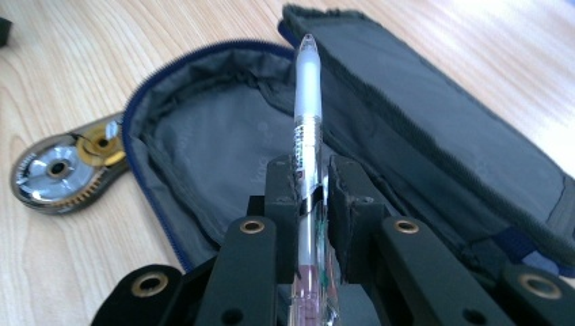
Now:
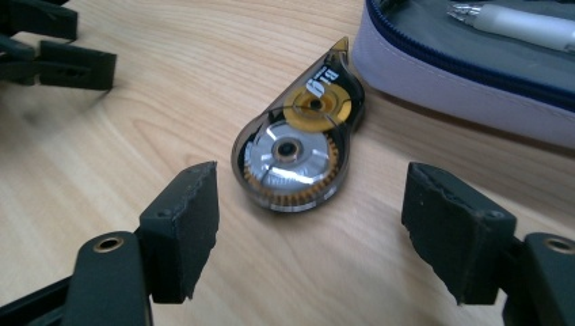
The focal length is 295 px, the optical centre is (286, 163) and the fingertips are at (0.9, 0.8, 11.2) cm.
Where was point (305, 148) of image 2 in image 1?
[74, 173]
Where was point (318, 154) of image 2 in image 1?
[78, 181]
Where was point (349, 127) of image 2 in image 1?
[111, 170]
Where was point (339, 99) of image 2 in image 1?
[116, 147]
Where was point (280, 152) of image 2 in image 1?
[52, 169]
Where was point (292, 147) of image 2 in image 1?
[62, 168]
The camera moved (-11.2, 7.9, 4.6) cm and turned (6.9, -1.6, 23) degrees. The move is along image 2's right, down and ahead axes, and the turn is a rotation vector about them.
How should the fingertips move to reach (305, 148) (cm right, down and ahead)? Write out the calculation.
Match in image 1: (74, 173)
Lens distortion: small
Corrected for the turn = (74, 173) rotated by (-6.9, 1.6, -23) degrees = (108, 289)
Parallax in x = 108 - 305 = -197 px
Pixels from centre = 108 - 286 = -178 px
Depth = (focal length × move right - pixels from centre × move ahead) / parallax = (295 × (-11.2) - (-178) × 4.6) / (-197) = (-3304 - (-818.8)) / (-197) = -2485.2 / (-197) = 12.6 cm
Right of the camera = (x - centre x) × depth / focal length = (305 - 286) × 12.6 / 295 = 0.8 cm
Down from the camera = (y - centre y) × depth / focal length = (148 - 163) × 12.6 / 295 = -0.6 cm
From the fingertips = (right, down, depth) - fingertips = (0.8, -0.6, 12.6) - (0.9, 0.8, 11.2) = (-0.1, -1.4, 1.4) cm
Between the fingers? no
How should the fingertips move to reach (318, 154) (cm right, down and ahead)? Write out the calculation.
Match in image 1: (78, 181)
Lens distortion: small
Corrected for the turn = (78, 181) rotated by (-6.9, 1.6, -23) degrees = (114, 295)
Parallax in x = 114 - 318 = -204 px
Pixels from centre = 114 - 286 = -172 px
Depth = (focal length × move right - pixels from centre × move ahead) / parallax = (295 × (-11.2) - (-172) × 4.6) / (-204) = (-3304 - (-791.2)) / (-204) = -2512.8 / (-204) = 12.3 cm
Right of the camera = (x - centre x) × depth / focal length = (318 - 286) × 12.3 / 295 = 1.3 cm
Down from the camera = (y - centre y) × depth / focal length = (154 - 163) × 12.3 / 295 = -0.4 cm
From the fingertips = (right, down, depth) - fingertips = (1.3, -0.4, 12.3) - (0.9, 0.8, 11.2) = (0.4, -1.2, 1.1) cm
Between the fingers? maybe
